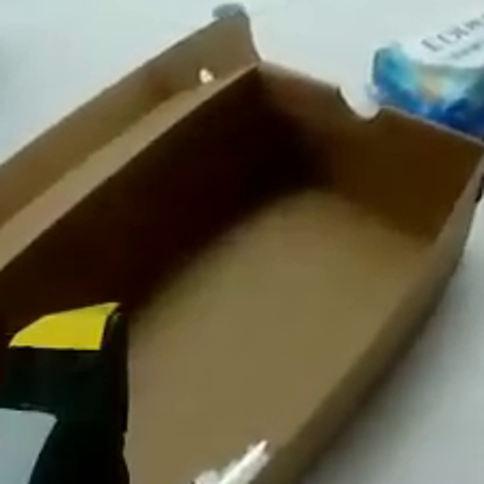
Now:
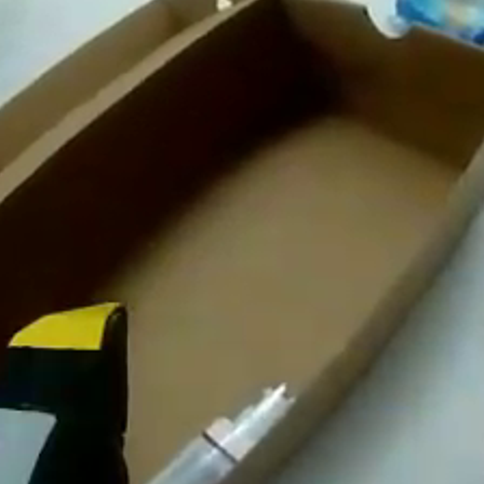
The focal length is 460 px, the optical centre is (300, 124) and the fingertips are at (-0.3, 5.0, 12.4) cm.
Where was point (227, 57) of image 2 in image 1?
[212, 130]
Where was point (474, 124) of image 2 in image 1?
[441, 200]
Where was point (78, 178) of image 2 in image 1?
[72, 249]
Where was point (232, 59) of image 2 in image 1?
[216, 132]
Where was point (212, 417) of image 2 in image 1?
[199, 470]
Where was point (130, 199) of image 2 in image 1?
[121, 267]
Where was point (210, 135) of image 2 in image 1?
[196, 206]
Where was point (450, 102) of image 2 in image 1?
[419, 179]
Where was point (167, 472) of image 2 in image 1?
out of view
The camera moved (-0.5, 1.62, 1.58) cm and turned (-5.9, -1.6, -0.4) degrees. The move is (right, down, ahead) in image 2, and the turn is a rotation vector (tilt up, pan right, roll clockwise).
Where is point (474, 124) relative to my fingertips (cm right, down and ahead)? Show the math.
Match in image 1: (441, 200)
Lens distortion: too large to triangulate
Depth ≈ 23.3 cm
Right of the camera ≈ 9.3 cm
Down from the camera ≈ 0.0 cm
Offset = (right, down, depth) - fingertips = (9.3, 0.0, 23.3) - (-0.3, 5.0, 12.4) = (9.6, -5.0, 10.9) cm
Between the fingers? no
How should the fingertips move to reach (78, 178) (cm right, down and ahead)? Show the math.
Match in image 1: (72, 249)
Lens distortion: too large to triangulate
Depth ≈ 20.7 cm
Right of the camera ≈ -10.9 cm
Down from the camera ≈ 2.7 cm
Offset = (right, down, depth) - fingertips = (-10.9, 2.7, 20.7) - (-0.3, 5.0, 12.4) = (-10.6, -2.3, 8.3) cm
Between the fingers? no
